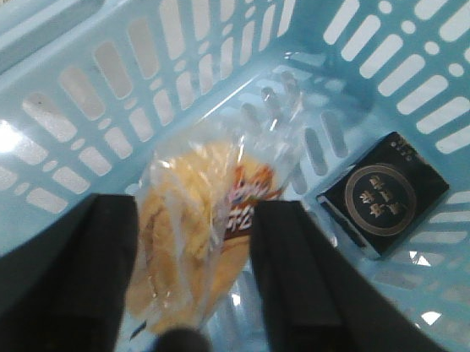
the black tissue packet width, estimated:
7.4 centimetres
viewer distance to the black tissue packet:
28.6 centimetres
